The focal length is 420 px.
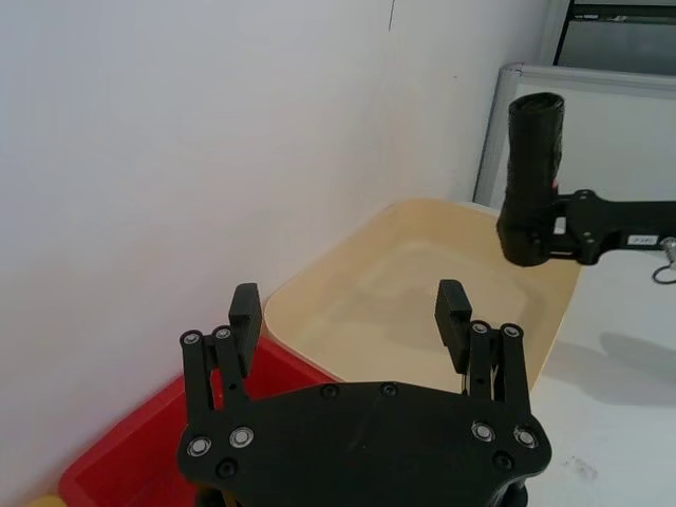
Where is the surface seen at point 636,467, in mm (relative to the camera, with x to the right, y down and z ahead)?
(258, 181, 357)

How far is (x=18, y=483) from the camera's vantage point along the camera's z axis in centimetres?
26.8

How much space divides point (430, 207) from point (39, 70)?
0.498 meters

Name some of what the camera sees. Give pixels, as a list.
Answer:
- garbage bag (531, 175)

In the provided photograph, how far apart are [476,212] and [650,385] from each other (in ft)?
0.933

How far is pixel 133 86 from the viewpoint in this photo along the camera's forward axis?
0.810 feet

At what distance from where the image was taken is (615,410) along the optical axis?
1.327 feet

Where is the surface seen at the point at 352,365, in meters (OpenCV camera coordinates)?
(0.014, 0.115, 0.447)

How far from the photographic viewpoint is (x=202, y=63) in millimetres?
279

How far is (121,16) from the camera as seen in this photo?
229 millimetres

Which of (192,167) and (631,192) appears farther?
(631,192)

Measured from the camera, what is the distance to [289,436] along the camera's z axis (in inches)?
3.92

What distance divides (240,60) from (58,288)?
0.647ft

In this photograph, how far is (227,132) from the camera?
31.5 centimetres

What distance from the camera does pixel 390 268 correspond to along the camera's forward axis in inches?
23.32

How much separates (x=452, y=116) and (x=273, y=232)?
420 millimetres

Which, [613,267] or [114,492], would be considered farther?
[613,267]

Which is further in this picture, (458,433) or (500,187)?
(500,187)
